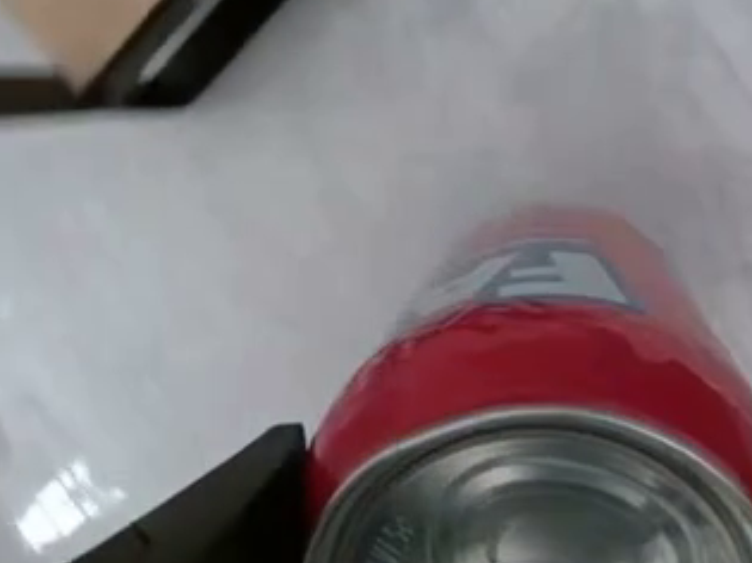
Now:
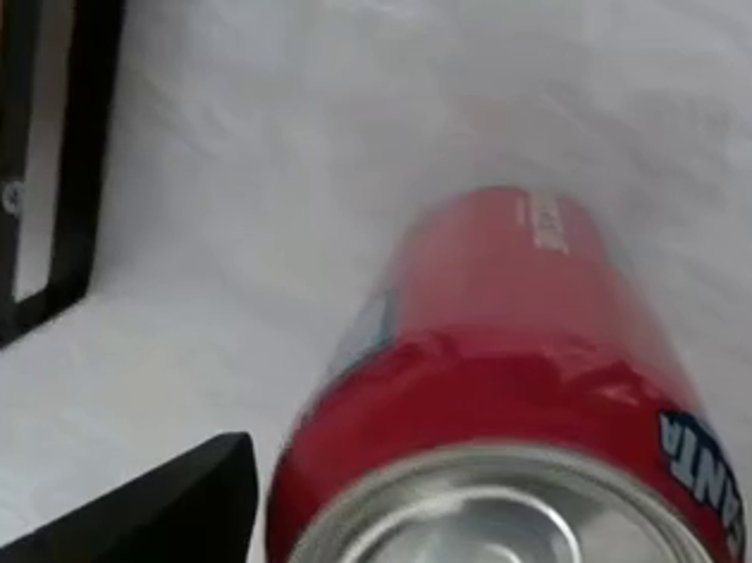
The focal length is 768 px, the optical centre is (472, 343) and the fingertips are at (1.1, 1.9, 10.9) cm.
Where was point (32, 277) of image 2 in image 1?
[155, 64]
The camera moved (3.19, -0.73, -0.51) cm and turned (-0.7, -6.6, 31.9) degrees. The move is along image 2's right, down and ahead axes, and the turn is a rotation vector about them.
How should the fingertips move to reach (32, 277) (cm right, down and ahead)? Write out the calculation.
Match in image 1: (155, 64)
Lens distortion: small
Without the rotation = (155, 64) rotated by (0.7, 6.6, -31.9) degrees = (154, 245)
Parallax in x = 154 - 32 = 122 px
Pixels from centre = 154 - 472 = -318 px
Depth = (focal length * move right - pixels from centre * move ahead) / parallax = (768 * 3.19 - (-318) * (-0.51)) / 122 = (2449.92 - 162.18) / 122 = 2287.74 / 122 = 18.8 cm
Right of the camera = (x - centre x) * depth / focal length = (32 - 472) * 18.8 / 768 = -10.8 cm
Down from the camera = (y - centre y) * depth / focal length = (277 - 343) * 18.8 / 768 = -1.6 cm
Offset = (right, down, depth) - fingertips = (-10.8, -1.6, 18.8) - (1.1, 1.9, 10.9) = (-11.9, -3.5, 7.9) cm
Would closing now pinch that exact spot? no
